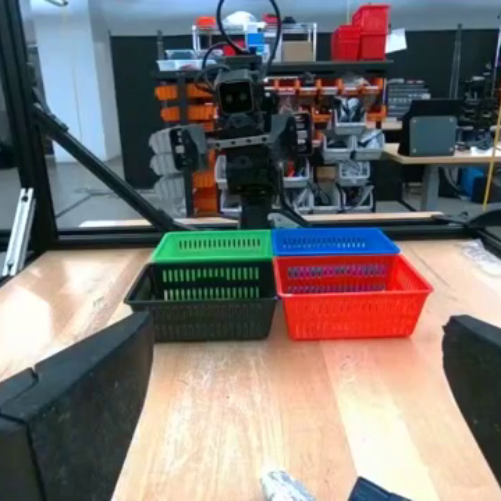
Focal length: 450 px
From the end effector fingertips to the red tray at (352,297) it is 33 cm.
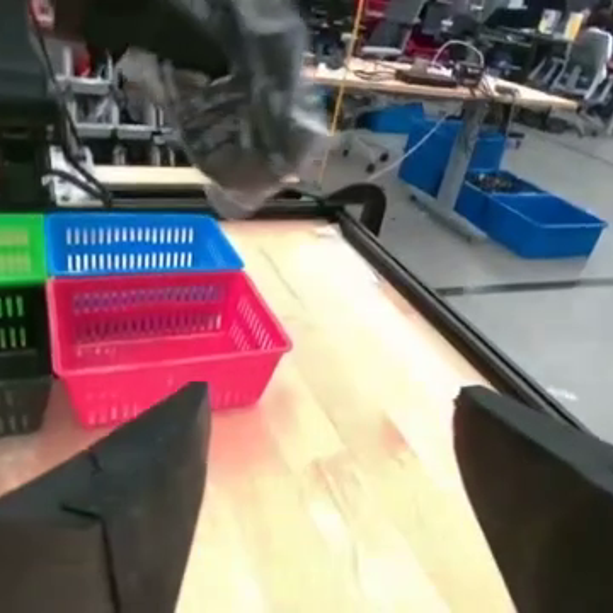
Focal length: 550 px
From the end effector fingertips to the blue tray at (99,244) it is 42 cm.
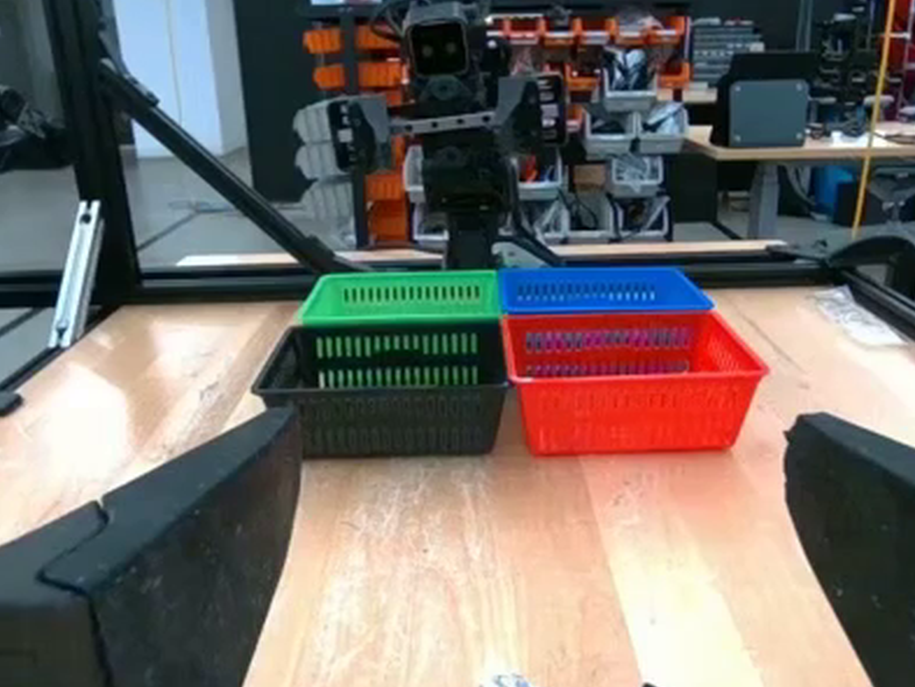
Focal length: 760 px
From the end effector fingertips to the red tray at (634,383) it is 33 cm.
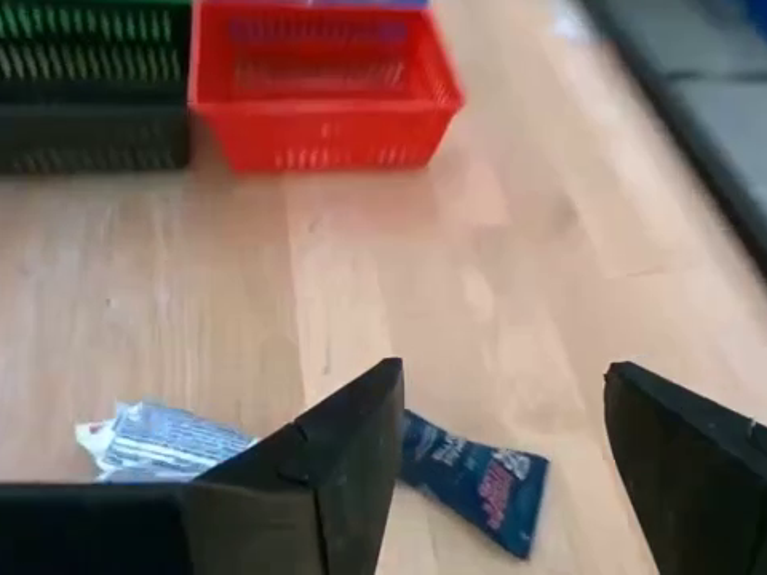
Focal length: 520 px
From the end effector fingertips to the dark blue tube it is 13 cm.
